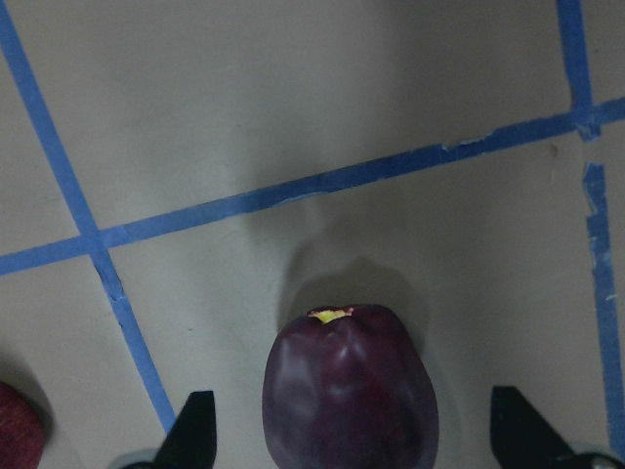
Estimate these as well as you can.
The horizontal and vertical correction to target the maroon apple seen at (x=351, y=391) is 1 mm to the right and 1 mm up.
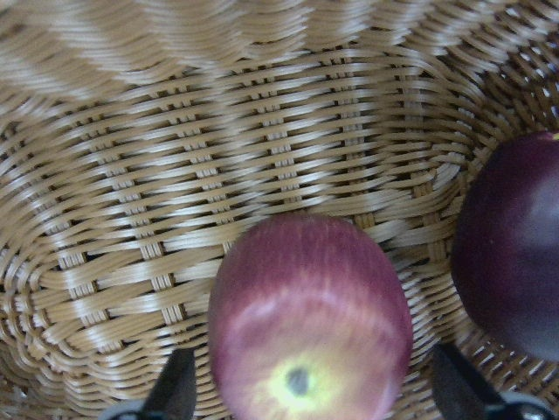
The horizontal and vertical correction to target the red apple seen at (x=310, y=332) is 3 mm to the left and 24 mm up.
